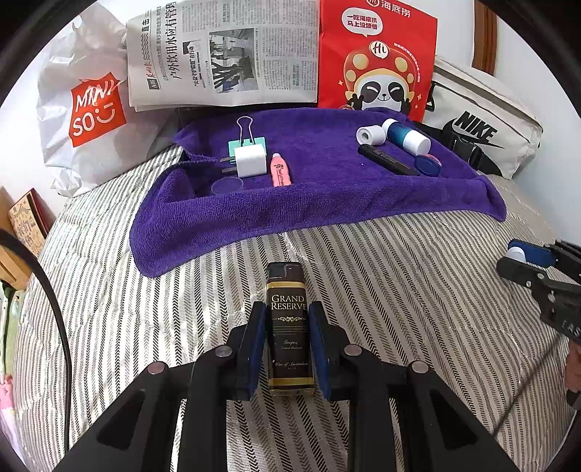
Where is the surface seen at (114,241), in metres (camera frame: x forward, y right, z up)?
(0.165, -0.162, 0.009)

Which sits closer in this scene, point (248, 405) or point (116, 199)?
point (248, 405)

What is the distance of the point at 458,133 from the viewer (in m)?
0.30

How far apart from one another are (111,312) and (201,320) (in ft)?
0.25

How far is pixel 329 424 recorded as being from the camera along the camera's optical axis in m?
0.09

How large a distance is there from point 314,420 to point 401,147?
0.33 m

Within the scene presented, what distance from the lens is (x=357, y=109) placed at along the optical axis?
29.7 cm

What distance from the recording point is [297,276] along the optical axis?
5.15 inches

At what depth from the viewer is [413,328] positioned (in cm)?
11.7

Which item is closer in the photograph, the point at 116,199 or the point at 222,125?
the point at 116,199

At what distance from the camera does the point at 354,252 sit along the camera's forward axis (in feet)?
0.51

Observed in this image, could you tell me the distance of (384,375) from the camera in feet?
0.20

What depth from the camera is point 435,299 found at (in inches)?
5.08

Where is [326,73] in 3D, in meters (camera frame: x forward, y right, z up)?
(0.252, 0.060, 0.267)

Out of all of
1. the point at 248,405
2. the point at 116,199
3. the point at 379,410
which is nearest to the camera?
the point at 379,410

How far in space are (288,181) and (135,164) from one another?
0.788 ft

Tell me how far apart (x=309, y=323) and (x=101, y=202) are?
28.7cm

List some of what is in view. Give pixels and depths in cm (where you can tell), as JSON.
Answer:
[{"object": "binder clip", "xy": [259, 143]}, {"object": "lighter", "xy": [289, 327], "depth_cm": 11.1}, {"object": "striped bed", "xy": [399, 291], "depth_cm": 13.5}, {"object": "towel", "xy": [327, 203], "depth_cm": 15.3}]
